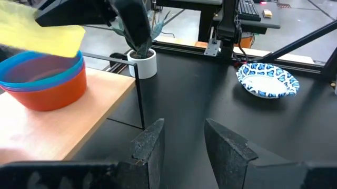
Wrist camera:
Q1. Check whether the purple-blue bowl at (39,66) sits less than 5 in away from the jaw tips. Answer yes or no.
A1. No.

